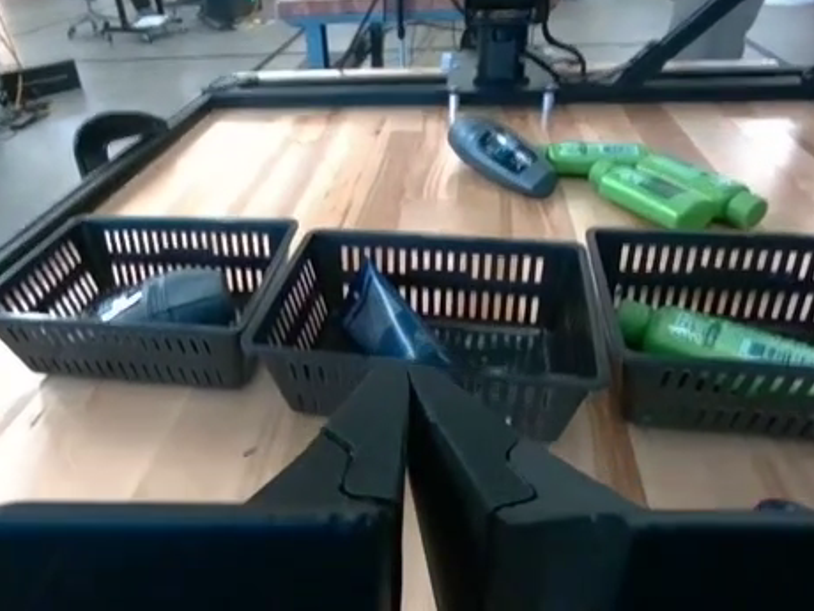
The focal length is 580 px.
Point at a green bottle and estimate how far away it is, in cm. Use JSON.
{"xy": [742, 206], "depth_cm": 41.0}
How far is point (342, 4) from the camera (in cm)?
175.2
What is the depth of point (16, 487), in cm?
27.0
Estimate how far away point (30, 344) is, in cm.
31.5
